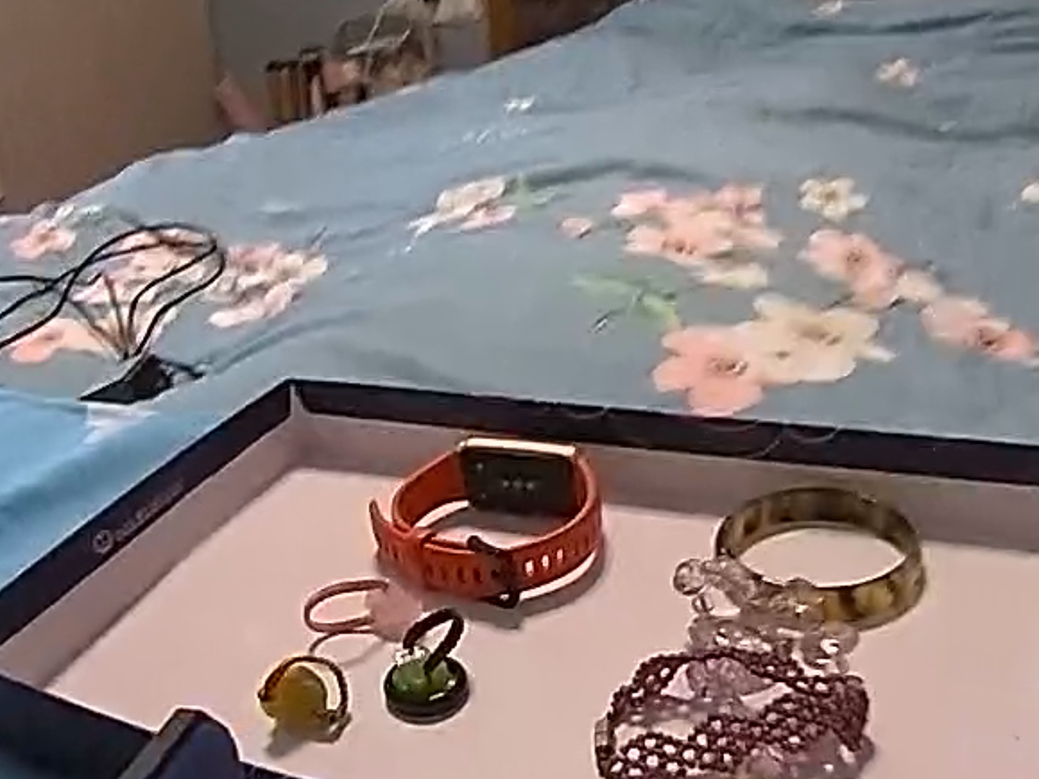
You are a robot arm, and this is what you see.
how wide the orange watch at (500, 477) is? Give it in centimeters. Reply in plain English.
Side to side, the width of the orange watch at (500, 477) is about 7.0 cm.
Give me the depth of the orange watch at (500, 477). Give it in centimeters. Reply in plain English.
The camera sees the orange watch at (500, 477) at a depth of 35.3 cm.
